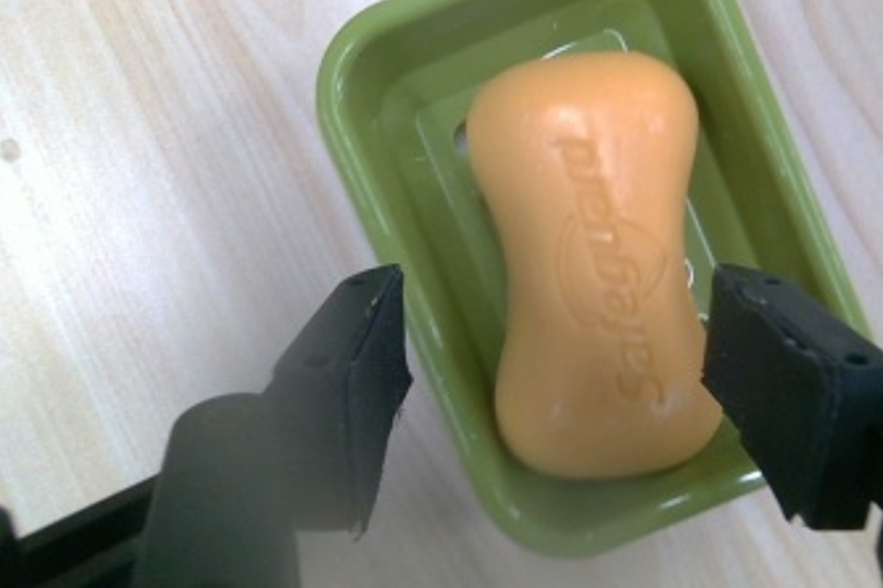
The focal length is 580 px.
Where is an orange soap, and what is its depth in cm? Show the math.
Pixel: (581, 119)
Edge pixels: (577, 57), (610, 474)
Size in the image = sqrt((610 - 577)**2 + (474 - 57)**2) = 418 px
Real size ~ 9.1 cm
Depth = focal length * real size / size in the image = 580 * 9.1 / 418 = 12.6 cm
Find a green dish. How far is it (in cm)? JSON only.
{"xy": [520, 9], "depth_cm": 13.9}
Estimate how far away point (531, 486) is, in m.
0.129
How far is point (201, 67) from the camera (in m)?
0.158
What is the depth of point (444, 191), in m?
0.150
